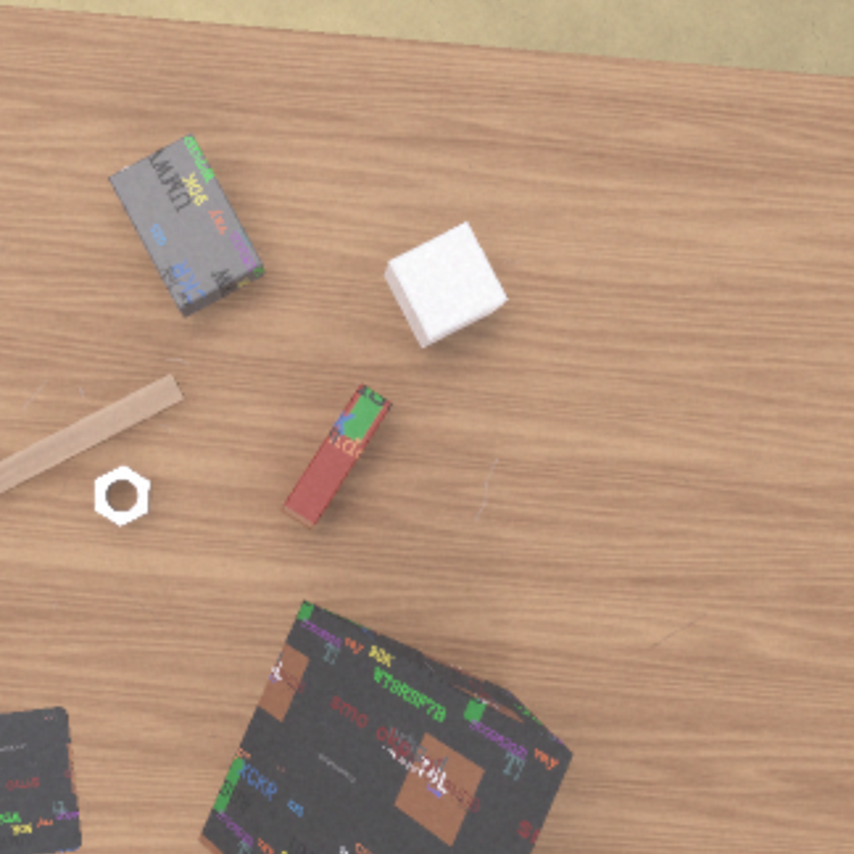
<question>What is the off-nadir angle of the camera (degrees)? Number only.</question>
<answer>6</answer>
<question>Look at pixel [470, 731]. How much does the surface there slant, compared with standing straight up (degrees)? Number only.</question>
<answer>37</answer>
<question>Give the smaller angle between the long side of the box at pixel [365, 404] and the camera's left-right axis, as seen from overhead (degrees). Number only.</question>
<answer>58</answer>
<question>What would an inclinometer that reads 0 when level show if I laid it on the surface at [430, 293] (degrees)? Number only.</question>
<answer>0</answer>
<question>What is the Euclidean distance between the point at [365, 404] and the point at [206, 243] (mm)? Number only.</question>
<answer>82</answer>
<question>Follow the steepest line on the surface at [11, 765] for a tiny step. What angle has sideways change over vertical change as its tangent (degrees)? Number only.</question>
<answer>90</answer>
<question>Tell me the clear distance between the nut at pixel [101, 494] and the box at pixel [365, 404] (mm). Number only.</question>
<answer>49</answer>
